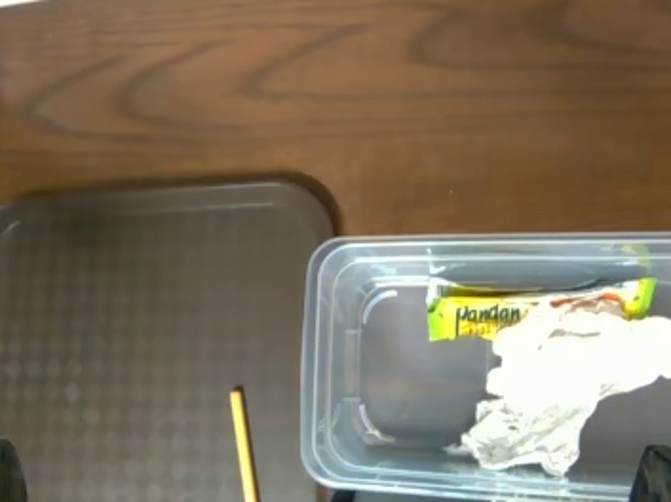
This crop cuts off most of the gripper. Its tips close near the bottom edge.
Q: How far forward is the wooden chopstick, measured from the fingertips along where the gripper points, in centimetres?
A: 28.9 centimetres forward.
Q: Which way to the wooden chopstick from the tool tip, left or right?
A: My answer: left.
